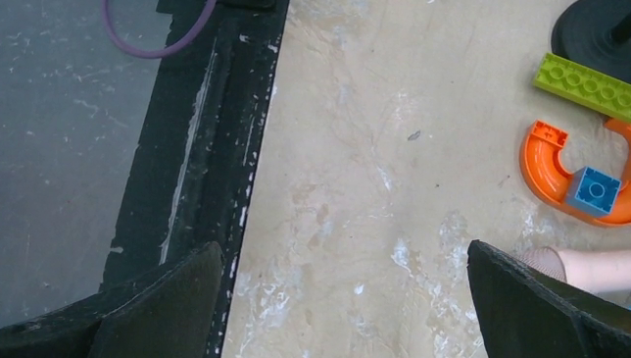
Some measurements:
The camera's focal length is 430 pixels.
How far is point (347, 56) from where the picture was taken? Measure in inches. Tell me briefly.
Looks like 16.7 inches.
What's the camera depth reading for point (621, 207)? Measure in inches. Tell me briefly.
Somewhere near 14.0 inches.
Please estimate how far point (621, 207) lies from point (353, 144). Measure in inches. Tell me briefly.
Close to 9.7 inches.
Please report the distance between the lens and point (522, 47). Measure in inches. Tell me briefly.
Maybe 16.3 inches.
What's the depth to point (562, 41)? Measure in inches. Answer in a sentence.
I'd estimate 15.7 inches.
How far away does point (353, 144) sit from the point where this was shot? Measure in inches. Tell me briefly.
15.7 inches or so.
